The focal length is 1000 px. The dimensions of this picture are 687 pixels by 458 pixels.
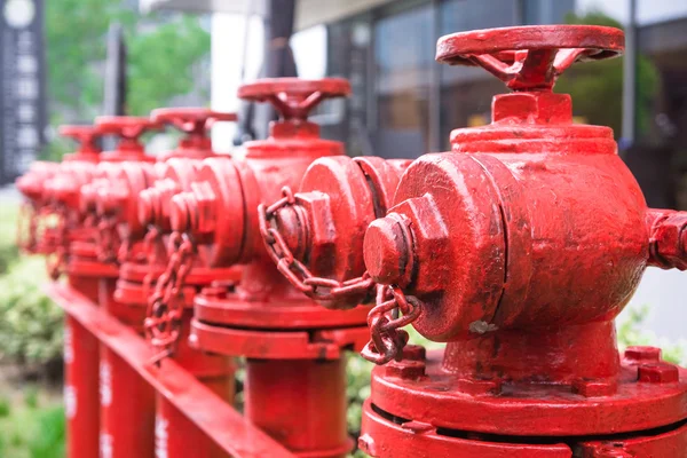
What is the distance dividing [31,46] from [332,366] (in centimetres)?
768

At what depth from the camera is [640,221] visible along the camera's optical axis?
1066 millimetres

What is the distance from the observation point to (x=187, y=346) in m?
2.67

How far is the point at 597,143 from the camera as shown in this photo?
112 centimetres

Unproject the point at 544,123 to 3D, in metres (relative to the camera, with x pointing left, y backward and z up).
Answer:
(-0.23, -1.14, 0.12)

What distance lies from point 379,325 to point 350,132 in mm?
6505

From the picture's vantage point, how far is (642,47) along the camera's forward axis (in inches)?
186

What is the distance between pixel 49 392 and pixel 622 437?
235 inches

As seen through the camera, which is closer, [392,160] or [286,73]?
[392,160]

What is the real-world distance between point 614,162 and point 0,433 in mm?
4631

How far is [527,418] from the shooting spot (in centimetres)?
102

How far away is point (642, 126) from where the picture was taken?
15.5ft

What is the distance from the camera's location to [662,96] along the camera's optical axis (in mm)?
4617

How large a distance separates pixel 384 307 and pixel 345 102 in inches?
259

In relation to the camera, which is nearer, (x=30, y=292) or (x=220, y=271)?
(x=220, y=271)

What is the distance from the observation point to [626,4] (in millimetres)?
4734

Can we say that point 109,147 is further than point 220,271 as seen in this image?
Yes

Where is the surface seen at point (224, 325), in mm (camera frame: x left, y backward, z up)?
(217, -1826, -177)

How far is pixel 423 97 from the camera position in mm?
6762

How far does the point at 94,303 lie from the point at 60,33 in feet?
50.2

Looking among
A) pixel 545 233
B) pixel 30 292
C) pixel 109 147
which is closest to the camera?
pixel 545 233

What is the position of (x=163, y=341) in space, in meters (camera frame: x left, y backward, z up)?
(0.37, -2.03, -0.23)

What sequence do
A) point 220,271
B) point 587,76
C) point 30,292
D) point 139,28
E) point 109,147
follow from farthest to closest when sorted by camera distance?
1. point 139,28
2. point 109,147
3. point 30,292
4. point 587,76
5. point 220,271
